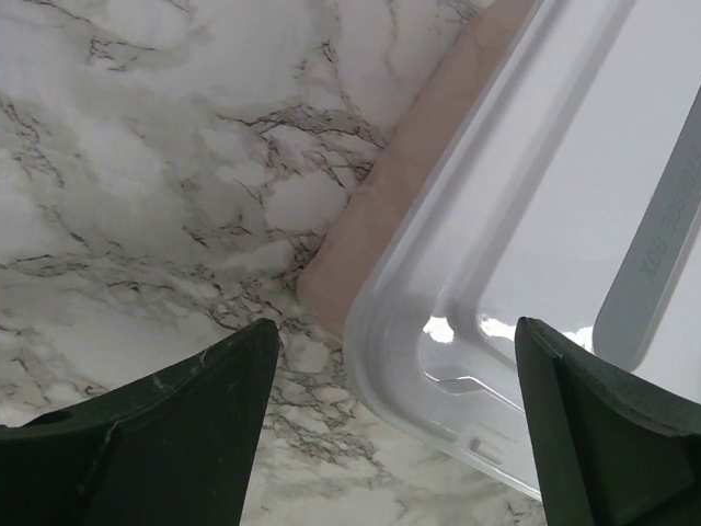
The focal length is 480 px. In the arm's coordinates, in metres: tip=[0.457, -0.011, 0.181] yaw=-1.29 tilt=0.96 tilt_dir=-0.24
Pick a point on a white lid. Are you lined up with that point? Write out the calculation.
White lid: at (518, 235)
Where the gripper would land if it went straight down: (381, 323)
Gap right in the picture ~ 0.054 m
Gap up in the picture ~ 0.028 m
Picture right, in the arm's axes = (cos(yaw), sin(yaw)) = (cos(-1.29), sin(-1.29)) = (0.277, -0.961)
Picture up, in the arm's axes = (-sin(yaw), cos(yaw)) = (0.961, 0.277)
Move = gap right * picture right + gap up * picture up = 0.054 * (0.277, -0.961) + 0.028 * (0.961, 0.277) = (0.042, -0.044) m
Goal = tip + move = (0.457, -0.011) + (0.042, -0.044) = (0.499, -0.055) m
Length of the move = sqrt(0.042**2 + (-0.044)**2) = 0.061 m
Lined up (within 0.02 m)? 0.061 >= 0.02, so no
